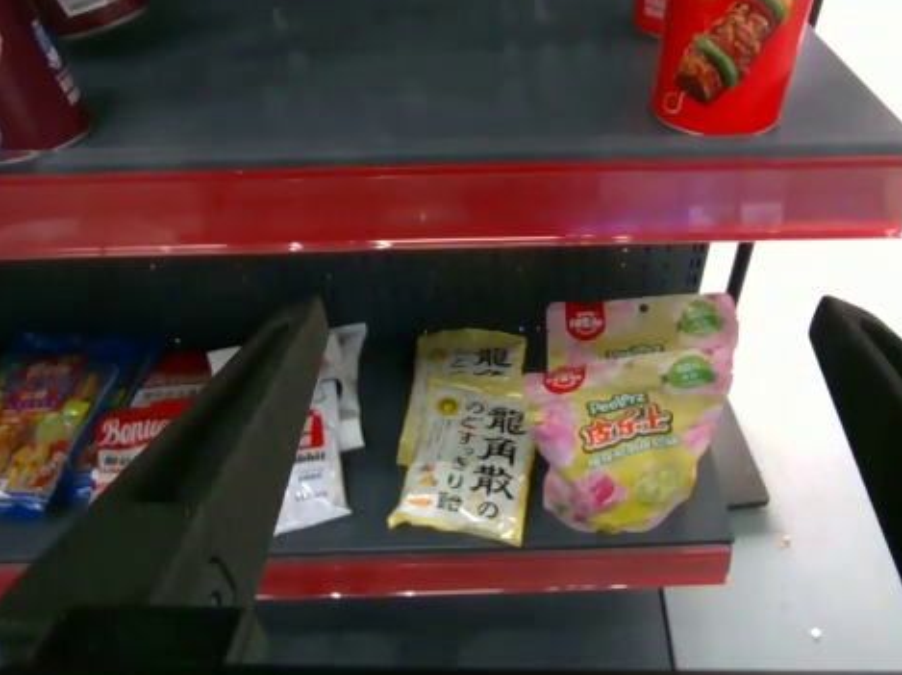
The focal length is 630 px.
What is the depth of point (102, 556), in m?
0.07
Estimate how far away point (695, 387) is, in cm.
52.5
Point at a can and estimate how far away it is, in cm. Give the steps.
Pixel: (731, 39)
Edge pixels: (659, 50), (793, 70)
Apparent size = √((793 - 659)² + (70 - 50)²) = 135 px
True size ≈ 6.1 cm
Depth = focal length × true size / apparent size = 630 × 6.1 / 135 = 28.5 cm
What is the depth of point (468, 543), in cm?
60.7
